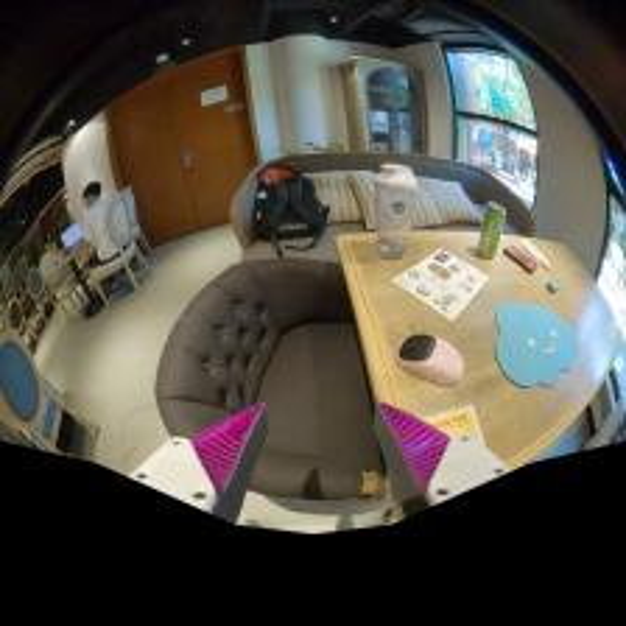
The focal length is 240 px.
- dist the spot at pixel (303, 401) to the wooden table seen at (470, 331) (metres)?
- Looks like 0.438 metres.
- distance from camera to the grey tufted sofa seen at (280, 350) (metres)?
- Looks like 0.738 metres.
- Is the wooden table seen at (470, 331) or the spot at pixel (328, 141) the nearer one?
- The wooden table seen at (470, 331), by the look of it.
- Can you tell me whether the spot at pixel (171, 227) or the pink mouse seen at (428, 359) is closer to the camera?
- The pink mouse seen at (428, 359) is nearer the lens.
- Depth of the light wooden tabletop seen at (420, 314) from the viewer (metres)?
- About 0.412 metres.
- Guess how far the spot at pixel (303, 401) is from the lens. Answer in metres.
- Maybe 0.611 metres.
